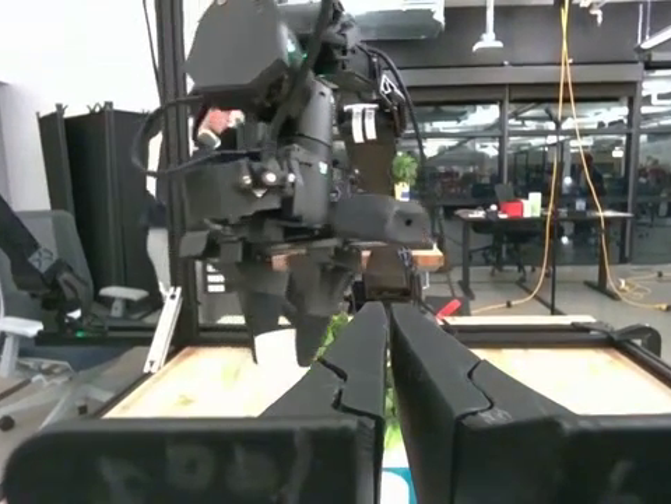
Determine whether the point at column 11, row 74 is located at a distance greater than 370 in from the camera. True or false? false
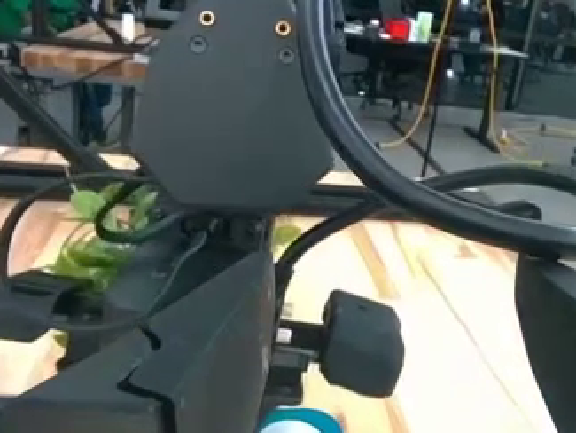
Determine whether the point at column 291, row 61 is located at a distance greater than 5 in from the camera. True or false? true
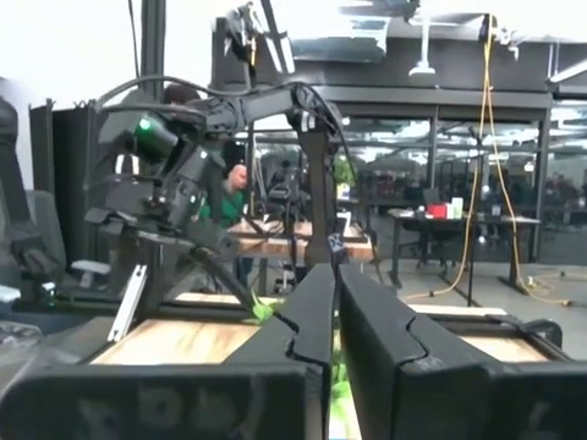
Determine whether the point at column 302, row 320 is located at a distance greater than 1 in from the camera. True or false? true
